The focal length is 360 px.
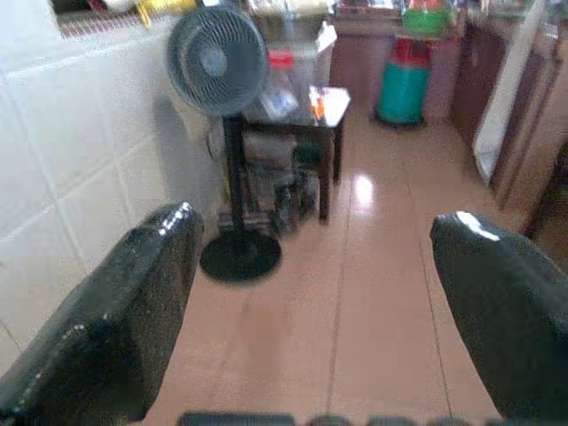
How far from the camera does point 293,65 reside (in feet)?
3.56

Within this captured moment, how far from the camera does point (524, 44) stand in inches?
51.28

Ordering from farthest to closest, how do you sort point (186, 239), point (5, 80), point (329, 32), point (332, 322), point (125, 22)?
point (329, 32), point (332, 322), point (125, 22), point (5, 80), point (186, 239)

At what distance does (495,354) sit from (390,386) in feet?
3.01

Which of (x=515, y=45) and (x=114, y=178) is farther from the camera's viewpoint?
(x=515, y=45)

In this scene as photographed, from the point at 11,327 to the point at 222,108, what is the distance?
23.62 inches

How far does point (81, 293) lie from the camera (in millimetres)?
62

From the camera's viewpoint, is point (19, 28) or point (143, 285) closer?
point (143, 285)

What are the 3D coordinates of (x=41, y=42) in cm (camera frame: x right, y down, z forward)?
(-41.4, -28.3, 60.7)

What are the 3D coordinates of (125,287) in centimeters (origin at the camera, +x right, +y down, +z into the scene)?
(-2.8, 1.4, 6.2)

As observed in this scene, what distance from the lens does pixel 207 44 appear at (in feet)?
2.66

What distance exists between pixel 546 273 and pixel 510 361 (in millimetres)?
18

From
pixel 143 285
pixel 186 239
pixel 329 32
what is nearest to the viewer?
pixel 143 285

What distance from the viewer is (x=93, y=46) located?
2.370ft

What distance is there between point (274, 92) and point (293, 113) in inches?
3.50

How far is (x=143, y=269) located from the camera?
0.07 meters

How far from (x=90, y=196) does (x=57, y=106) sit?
0.641 ft

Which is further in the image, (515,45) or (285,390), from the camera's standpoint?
(515,45)

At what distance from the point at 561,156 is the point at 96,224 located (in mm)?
1202

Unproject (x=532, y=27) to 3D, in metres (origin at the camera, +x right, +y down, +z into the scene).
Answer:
(0.874, -0.640, 1.267)

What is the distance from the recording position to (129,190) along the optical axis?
0.88m

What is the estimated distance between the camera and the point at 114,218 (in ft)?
2.75

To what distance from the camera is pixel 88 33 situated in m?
0.71
